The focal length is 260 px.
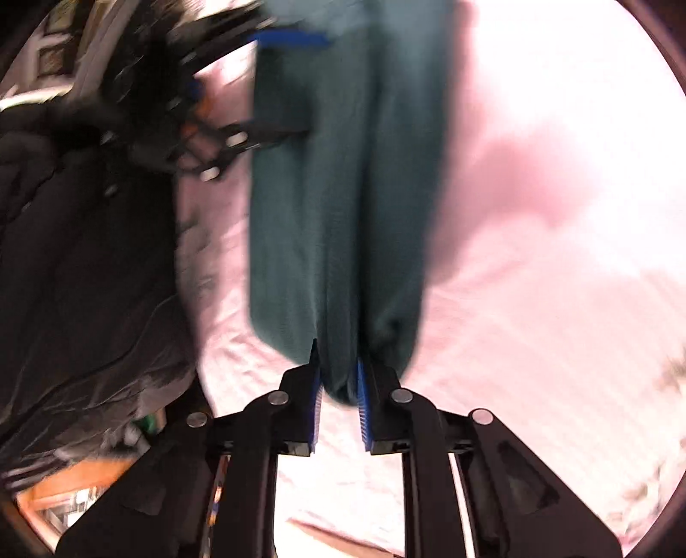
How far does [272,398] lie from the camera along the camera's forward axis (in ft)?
0.259

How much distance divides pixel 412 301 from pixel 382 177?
2.71 inches

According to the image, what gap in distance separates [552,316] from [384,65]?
16.8 cm

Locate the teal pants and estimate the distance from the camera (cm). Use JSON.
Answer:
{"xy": [335, 193], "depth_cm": 13.9}

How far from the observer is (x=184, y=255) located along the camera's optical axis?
266 mm

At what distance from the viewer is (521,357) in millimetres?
116

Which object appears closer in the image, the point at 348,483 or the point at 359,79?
the point at 359,79

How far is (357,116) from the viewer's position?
0.413 ft

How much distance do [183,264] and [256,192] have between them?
151mm

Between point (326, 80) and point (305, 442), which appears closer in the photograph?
point (305, 442)

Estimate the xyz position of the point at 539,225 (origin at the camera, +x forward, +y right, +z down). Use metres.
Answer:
(0.102, 0.099, -0.027)

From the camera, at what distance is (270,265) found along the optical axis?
0.634 ft

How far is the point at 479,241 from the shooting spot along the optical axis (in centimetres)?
12.2

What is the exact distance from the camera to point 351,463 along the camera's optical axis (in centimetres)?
20.2

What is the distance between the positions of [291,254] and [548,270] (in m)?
0.157

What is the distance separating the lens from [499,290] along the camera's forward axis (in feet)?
0.395

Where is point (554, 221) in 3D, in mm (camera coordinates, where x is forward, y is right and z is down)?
(96, 106, -29)
